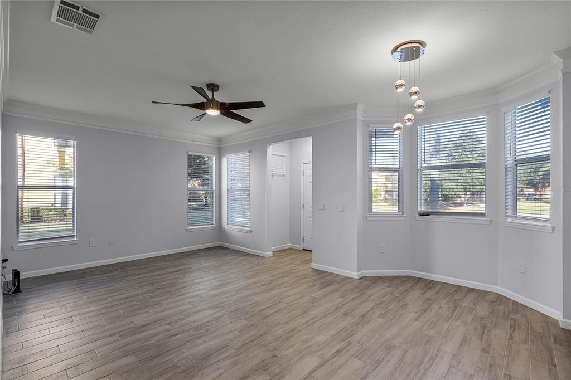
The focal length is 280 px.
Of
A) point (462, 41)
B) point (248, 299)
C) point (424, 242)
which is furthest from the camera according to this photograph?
point (424, 242)

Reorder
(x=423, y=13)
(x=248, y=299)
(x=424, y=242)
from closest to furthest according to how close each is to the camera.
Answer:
1. (x=423, y=13)
2. (x=248, y=299)
3. (x=424, y=242)

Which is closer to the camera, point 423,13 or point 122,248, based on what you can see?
point 423,13

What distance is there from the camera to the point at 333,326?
2.89m

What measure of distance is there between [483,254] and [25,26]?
5.70 meters

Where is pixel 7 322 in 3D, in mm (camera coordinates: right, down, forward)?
(-2949, 1411, 2990)

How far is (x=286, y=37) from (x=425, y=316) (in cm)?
325

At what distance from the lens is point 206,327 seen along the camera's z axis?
2887mm

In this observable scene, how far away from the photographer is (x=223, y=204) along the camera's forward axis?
712 centimetres

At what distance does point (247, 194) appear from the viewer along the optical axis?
6.62m

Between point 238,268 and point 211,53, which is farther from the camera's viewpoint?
point 238,268

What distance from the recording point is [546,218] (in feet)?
10.6

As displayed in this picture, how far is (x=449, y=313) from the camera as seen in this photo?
3.21 metres

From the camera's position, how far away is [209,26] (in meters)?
2.39

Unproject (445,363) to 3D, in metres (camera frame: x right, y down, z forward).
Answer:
(1.30, 1.41, 2.29)

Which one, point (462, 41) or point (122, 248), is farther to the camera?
point (122, 248)

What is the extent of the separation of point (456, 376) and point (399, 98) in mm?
3525

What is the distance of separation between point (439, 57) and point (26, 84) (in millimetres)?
4996

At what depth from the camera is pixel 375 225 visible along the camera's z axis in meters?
4.66

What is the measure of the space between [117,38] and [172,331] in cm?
283

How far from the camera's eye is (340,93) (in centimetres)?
400

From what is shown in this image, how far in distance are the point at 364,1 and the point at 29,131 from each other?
17.6 feet

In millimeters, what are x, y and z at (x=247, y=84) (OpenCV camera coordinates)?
(-491, -1360, 3627)
